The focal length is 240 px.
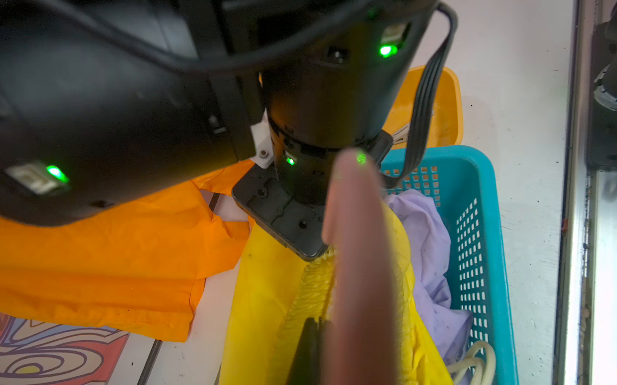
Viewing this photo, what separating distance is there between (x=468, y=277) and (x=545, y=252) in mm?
102

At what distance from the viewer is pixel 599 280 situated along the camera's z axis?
0.784 feet

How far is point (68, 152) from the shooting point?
0.06m

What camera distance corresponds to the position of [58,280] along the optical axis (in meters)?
0.34

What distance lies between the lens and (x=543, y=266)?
0.861 ft

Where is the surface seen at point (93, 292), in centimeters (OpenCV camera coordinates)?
(-32.2, 14.1, 37.4)

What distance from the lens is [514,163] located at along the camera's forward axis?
0.31 meters

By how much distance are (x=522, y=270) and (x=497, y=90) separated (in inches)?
9.62

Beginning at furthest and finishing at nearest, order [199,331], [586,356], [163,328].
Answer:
[199,331]
[163,328]
[586,356]

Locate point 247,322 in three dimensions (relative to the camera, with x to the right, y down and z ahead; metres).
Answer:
(-0.073, 0.147, 0.294)

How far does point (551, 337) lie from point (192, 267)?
518 millimetres

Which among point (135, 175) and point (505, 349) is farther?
point (505, 349)

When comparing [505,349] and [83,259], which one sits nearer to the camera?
[505,349]

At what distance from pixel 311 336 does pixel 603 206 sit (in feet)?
1.22

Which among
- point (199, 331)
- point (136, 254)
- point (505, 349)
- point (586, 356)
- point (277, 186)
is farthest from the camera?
point (199, 331)

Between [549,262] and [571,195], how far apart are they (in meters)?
0.08

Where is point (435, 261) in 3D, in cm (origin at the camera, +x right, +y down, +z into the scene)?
(13.4, 6.8, 25.1)

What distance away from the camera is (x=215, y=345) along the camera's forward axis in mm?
437

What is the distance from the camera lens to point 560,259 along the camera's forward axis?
260 mm

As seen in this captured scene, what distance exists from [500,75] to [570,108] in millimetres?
99

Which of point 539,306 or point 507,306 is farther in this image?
point 539,306

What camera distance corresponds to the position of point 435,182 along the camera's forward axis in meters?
0.29

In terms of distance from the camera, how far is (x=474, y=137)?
1.142ft
